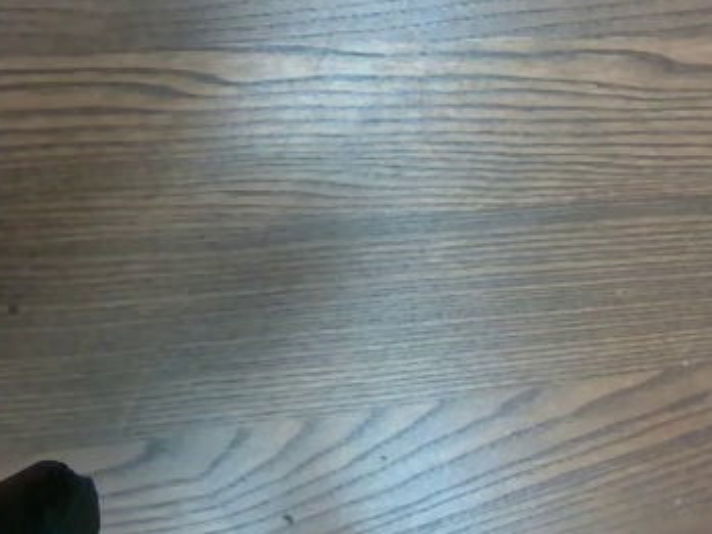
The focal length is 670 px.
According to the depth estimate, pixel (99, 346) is 287 mm from the camera.
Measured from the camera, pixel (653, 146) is 304 mm away.
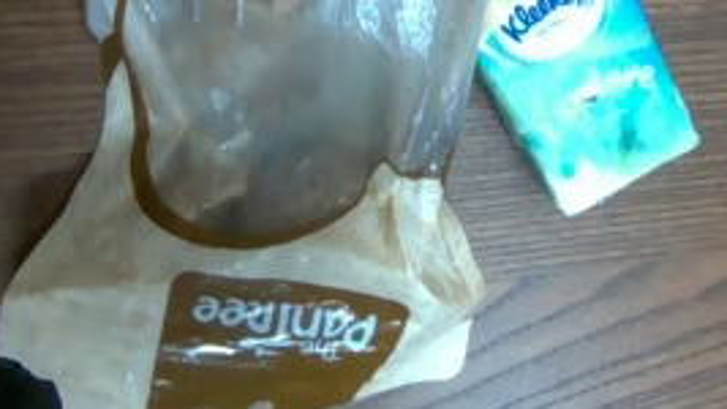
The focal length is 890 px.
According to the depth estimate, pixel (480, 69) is 268 mm from the camera.
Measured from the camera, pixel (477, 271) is 304 mm away.
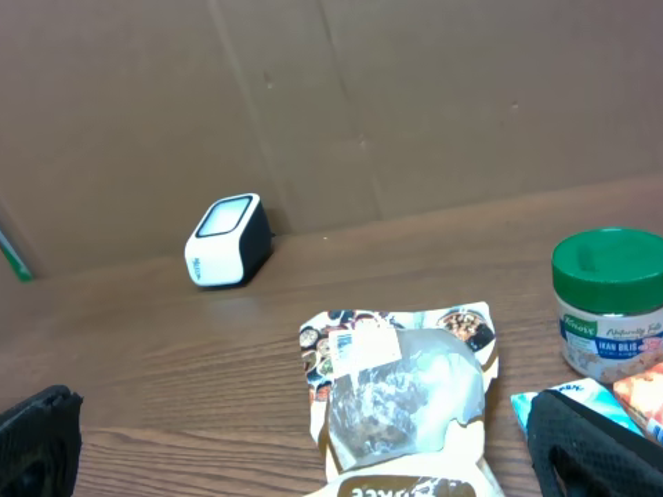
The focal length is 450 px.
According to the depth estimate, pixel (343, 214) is 667 mm from the camera.
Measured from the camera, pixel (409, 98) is 557 mm away.
